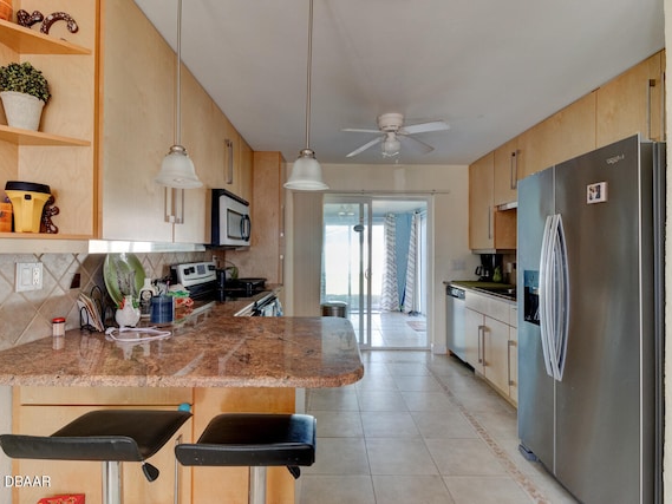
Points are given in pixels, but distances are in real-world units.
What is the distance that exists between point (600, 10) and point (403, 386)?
2971 millimetres

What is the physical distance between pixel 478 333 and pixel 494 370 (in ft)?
1.30

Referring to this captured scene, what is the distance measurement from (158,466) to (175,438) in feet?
0.41

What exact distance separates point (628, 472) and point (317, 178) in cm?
181

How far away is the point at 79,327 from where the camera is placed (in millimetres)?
1567

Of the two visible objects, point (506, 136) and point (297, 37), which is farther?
point (506, 136)

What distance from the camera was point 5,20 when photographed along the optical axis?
1151 mm

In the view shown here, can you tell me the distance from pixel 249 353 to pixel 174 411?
1.12 feet

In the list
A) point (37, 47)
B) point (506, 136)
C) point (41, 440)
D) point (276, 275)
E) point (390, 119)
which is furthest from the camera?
point (276, 275)

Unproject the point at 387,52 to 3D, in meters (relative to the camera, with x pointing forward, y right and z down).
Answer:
(1.98, 0.28, -1.07)

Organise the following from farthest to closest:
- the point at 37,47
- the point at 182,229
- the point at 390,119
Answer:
1. the point at 390,119
2. the point at 182,229
3. the point at 37,47

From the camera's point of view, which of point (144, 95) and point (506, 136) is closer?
point (144, 95)

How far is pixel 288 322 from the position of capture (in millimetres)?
1727

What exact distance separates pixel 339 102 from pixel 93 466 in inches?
95.8

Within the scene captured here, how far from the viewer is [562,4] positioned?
1.58m

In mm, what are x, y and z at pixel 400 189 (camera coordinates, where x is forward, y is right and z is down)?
(4552, 803, -774)

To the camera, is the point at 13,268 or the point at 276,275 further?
the point at 276,275

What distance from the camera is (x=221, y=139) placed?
2.81 m

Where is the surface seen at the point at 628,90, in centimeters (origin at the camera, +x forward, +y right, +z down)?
(213, 170, -94)

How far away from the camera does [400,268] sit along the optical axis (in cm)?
759

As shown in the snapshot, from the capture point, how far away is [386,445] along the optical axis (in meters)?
2.38

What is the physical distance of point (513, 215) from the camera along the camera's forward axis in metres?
3.87

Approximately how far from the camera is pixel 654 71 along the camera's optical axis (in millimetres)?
1965
